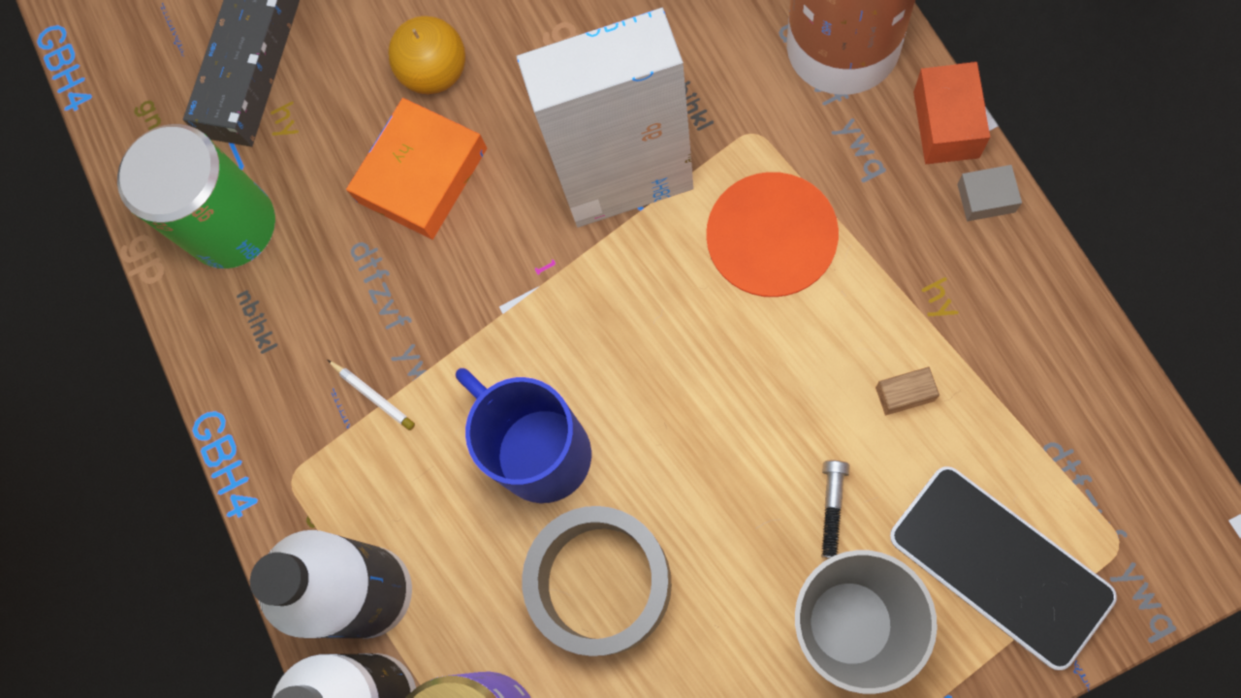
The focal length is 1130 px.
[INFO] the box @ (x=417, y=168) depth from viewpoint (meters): 0.86
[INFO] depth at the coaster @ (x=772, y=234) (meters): 0.84
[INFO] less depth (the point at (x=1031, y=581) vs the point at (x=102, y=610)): point at (x=1031, y=581)
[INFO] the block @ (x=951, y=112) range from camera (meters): 0.82
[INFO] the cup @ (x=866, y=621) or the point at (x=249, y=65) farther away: point at (x=249, y=65)
